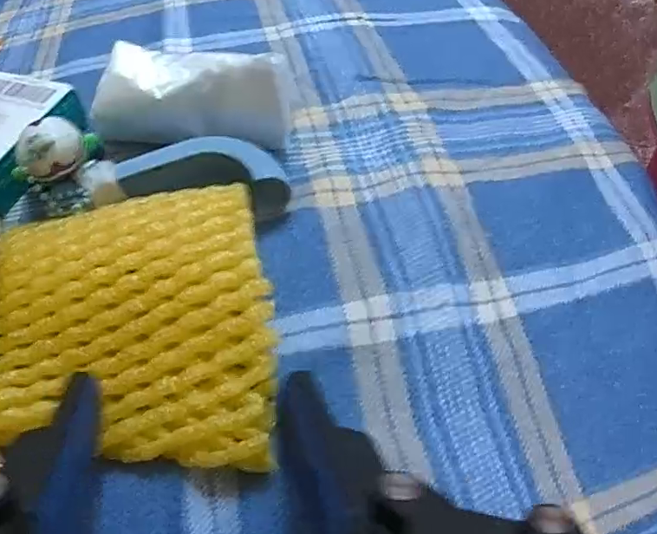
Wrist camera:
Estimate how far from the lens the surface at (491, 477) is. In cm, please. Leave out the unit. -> 12.0
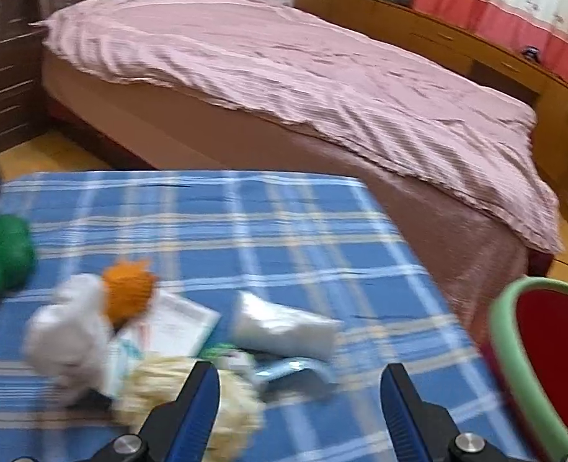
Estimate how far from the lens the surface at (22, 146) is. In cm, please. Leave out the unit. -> 140.1
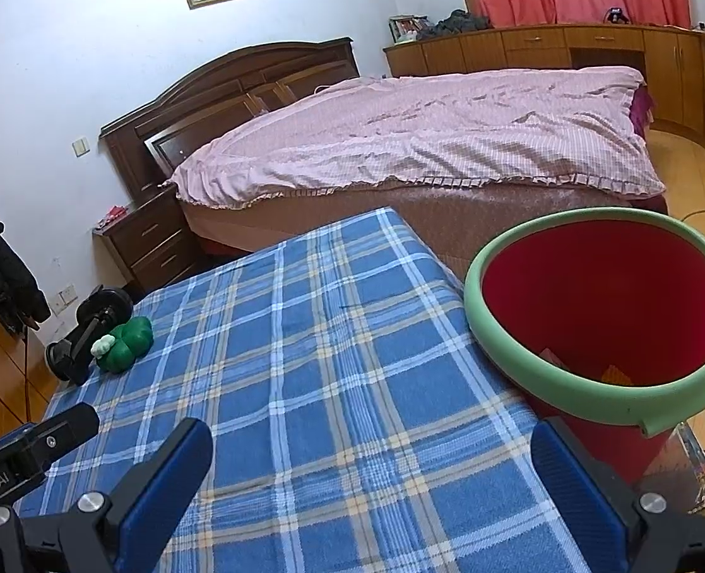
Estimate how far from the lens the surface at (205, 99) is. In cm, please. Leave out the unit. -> 208.6
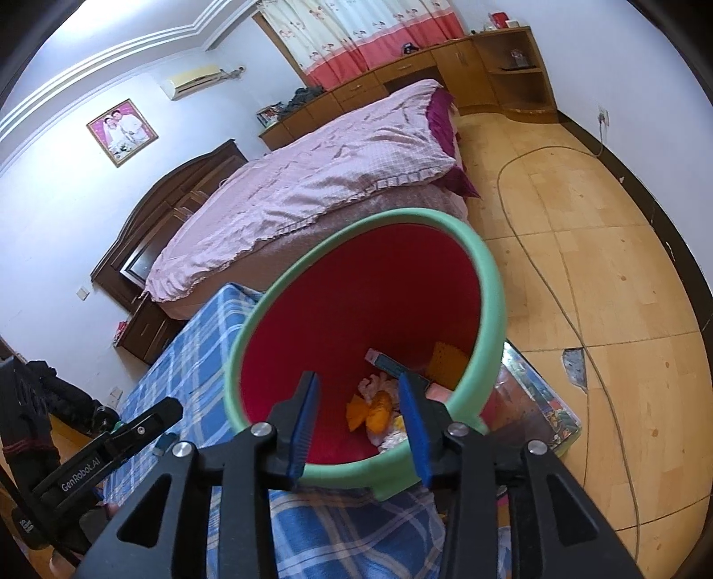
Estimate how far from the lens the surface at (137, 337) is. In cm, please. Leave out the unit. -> 141.3
